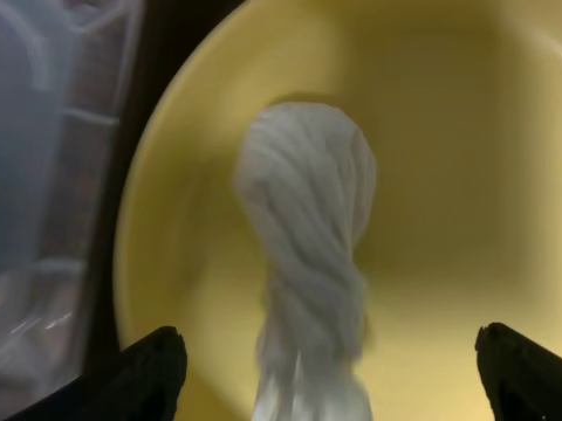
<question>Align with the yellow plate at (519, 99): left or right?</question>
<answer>right</answer>
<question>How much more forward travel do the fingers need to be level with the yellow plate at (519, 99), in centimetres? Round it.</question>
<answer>approximately 6 cm</answer>
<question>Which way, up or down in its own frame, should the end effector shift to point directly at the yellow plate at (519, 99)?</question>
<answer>up</answer>
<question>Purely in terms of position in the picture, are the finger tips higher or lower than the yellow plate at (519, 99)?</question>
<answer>lower</answer>
